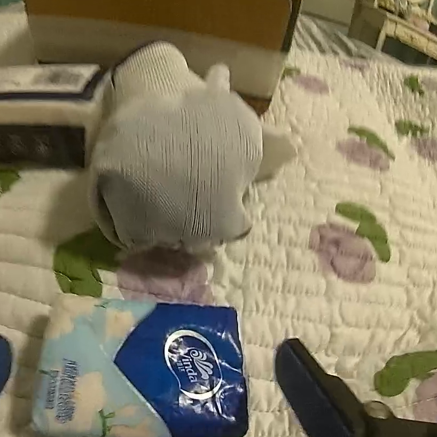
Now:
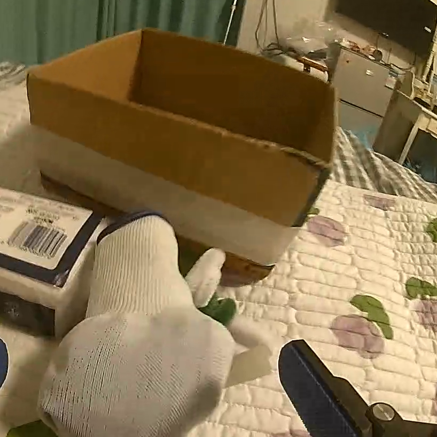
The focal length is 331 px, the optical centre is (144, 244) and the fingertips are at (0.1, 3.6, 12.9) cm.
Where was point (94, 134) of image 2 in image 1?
[89, 5]
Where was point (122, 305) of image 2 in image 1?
[152, 93]
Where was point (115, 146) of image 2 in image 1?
[109, 10]
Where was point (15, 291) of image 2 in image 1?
[43, 120]
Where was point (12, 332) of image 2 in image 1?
[42, 171]
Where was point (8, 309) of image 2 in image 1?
[38, 145]
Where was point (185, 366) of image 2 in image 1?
[223, 119]
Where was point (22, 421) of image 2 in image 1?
[70, 234]
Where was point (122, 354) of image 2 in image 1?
[165, 115]
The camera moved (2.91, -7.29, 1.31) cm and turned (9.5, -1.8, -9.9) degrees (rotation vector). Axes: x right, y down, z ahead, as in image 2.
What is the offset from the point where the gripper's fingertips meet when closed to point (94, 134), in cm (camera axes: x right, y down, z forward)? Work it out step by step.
In image 1: (89, 5)
Lens distortion: too large to triangulate
Estimated depth ≈ 20.9 cm
Right of the camera ≈ -3.3 cm
Down from the camera ≈ -7.3 cm
From the fingertips = (right, down, depth) - fingertips = (-3.3, -7.3, 20.9) - (0.1, 3.6, 12.9) = (-3.4, -10.9, 8.0) cm
Between the fingers? no
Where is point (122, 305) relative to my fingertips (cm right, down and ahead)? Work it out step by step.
In image 1: (152, 93)
Lens distortion: too large to triangulate
Estimated depth ≈ 14.3 cm
Right of the camera = (x - centre x) * depth / focal length = (122 - 144) * 14.3 / 331 = -1.0 cm
Down from the camera = (y - centre y) * depth / focal length = (305 - 244) * 14.3 / 331 = 2.6 cm
From the fingertips = (right, down, depth) - fingertips = (-1.0, 2.6, 14.3) - (0.1, 3.6, 12.9) = (-1.1, -1.0, 1.4) cm
Between the fingers? no
